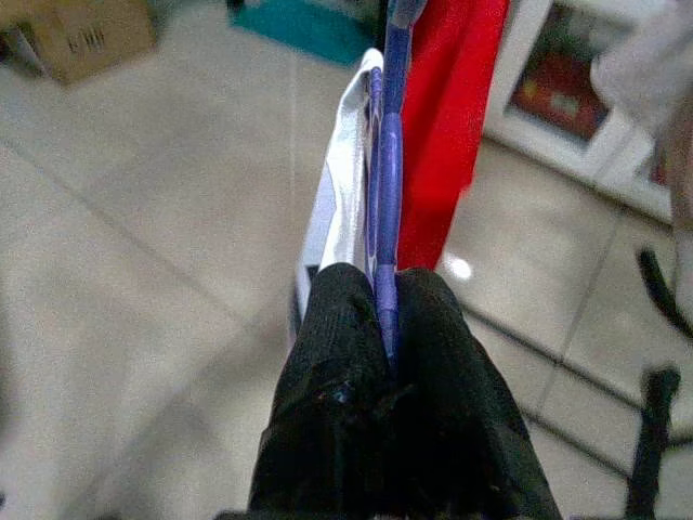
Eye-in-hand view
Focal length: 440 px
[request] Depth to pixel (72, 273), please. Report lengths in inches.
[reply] 34.7 inches
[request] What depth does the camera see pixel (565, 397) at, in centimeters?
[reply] 84.9 centimeters
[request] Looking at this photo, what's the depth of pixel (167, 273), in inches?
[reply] 35.6 inches
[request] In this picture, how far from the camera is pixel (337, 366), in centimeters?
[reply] 6.0 centimeters
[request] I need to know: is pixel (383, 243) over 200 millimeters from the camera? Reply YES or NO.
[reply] NO
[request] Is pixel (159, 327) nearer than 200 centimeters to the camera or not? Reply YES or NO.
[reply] YES
